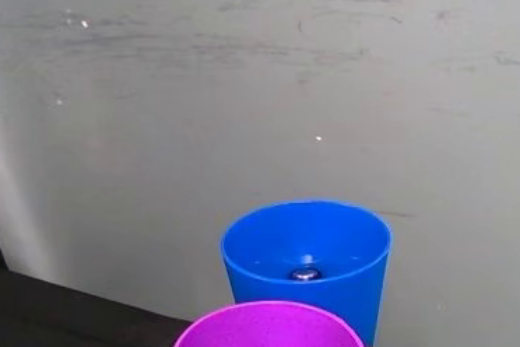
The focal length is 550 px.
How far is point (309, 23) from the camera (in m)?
0.596
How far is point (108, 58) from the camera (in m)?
0.749
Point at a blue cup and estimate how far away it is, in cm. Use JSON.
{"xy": [318, 252], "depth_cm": 23.2}
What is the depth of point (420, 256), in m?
0.665
